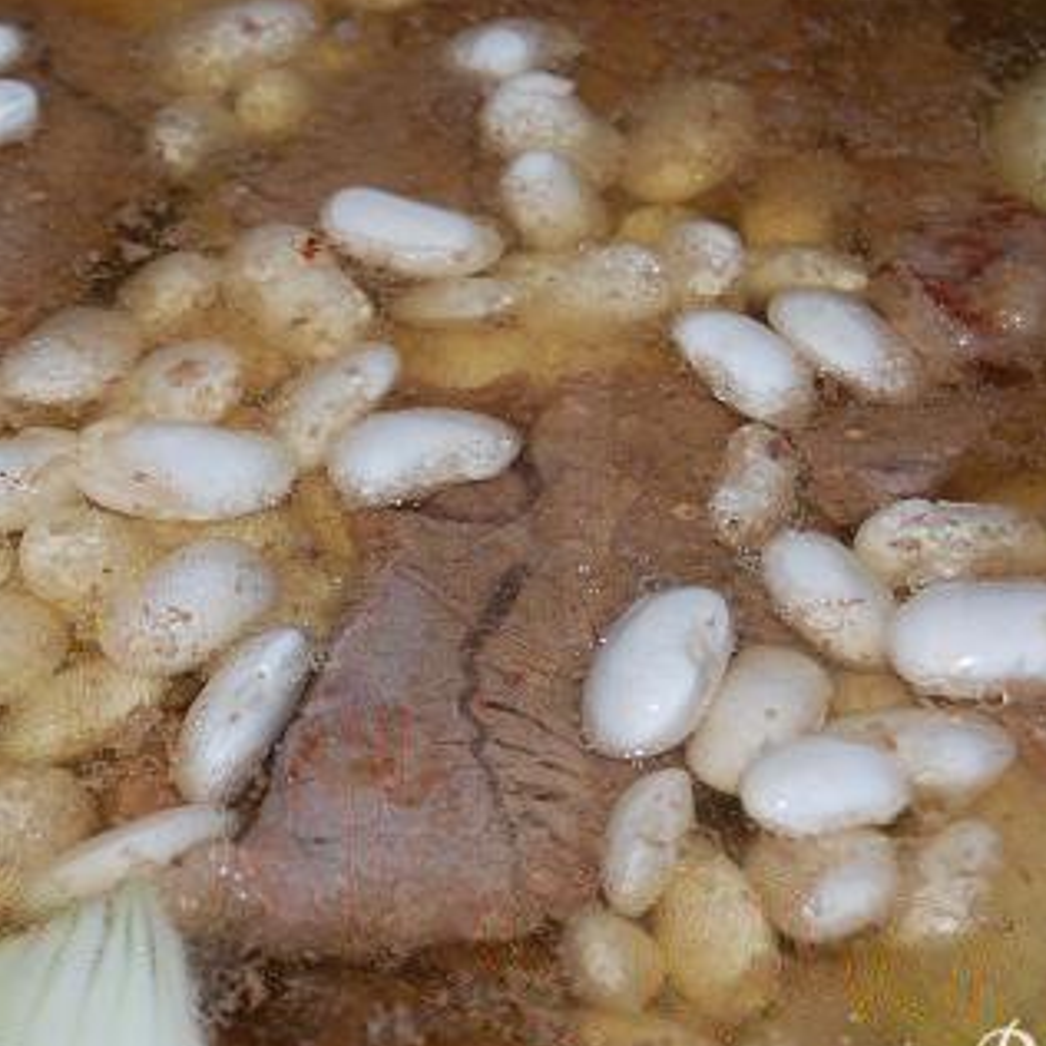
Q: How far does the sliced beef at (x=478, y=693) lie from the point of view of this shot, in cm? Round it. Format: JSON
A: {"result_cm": 33}
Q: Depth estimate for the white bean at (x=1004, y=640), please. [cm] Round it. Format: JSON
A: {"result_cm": 33}
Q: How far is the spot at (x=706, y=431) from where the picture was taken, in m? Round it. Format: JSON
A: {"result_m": 0.35}
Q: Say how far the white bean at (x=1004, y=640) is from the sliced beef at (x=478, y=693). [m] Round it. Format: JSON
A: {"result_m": 0.05}
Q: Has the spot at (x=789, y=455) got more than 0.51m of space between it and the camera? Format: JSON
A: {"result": false}
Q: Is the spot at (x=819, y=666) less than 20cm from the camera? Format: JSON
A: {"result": false}
